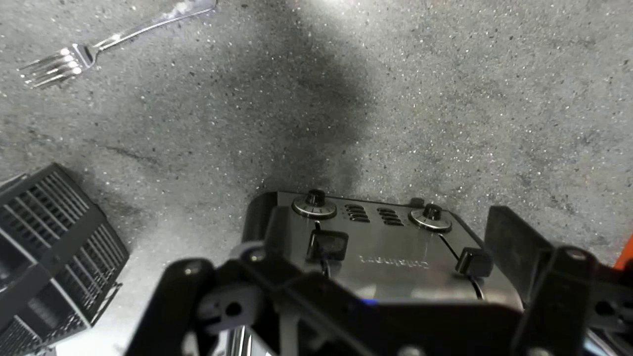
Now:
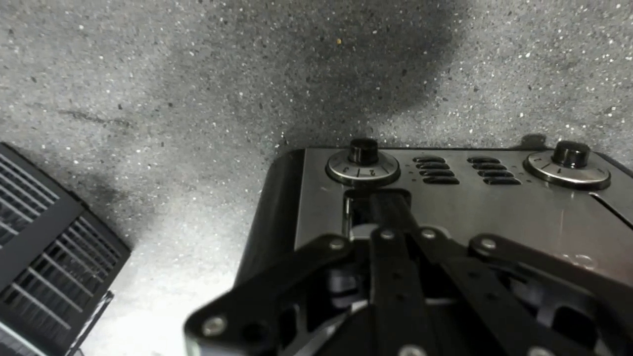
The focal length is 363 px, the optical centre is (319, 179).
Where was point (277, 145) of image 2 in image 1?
[257, 187]
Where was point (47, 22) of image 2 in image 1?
[119, 91]
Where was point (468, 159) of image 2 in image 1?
[377, 209]
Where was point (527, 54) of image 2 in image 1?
[414, 151]
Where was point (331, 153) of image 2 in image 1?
[295, 196]
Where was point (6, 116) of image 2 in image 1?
[64, 145]
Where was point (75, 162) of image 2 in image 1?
[107, 183]
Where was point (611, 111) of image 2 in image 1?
[460, 189]
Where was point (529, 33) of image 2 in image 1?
[415, 140]
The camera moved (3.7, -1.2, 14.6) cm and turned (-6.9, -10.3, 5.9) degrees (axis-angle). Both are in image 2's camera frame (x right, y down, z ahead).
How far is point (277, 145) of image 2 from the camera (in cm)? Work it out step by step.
Match in image 1: (257, 187)
Lens distortion: small
With the camera's turn undone = (257, 187) rotated by (6.9, 10.3, -5.9) degrees = (322, 146)
Shift in x = 322 - 277 = 45 px
Pixels from centre = 322 - 319 = 3 px
Depth = (focal length × move right - pixels from centre × move ahead) / shift = (363 × 3.7 - 3 × 14.6) / 45 = (1343.1 - 43.8) / 45 = 1299.3 / 45 = 28.9 cm
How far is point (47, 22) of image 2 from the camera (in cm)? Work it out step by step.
Match in image 1: (119, 91)
Lens distortion: small
With the camera's turn undone = (119, 91) rotated by (6.9, 10.3, -5.9) degrees = (183, 69)
Shift in x = 183 - 47 = 136 px
Pixels from centre = 183 - 319 = -136 px
Depth = (focal length × move right - pixels from centre × move ahead) / shift = (363 × 3.7 - (-136) × 14.6) / 136 = (1343.1 - (-1985.6)) / 136 = 3328.7 / 136 = 24.5 cm
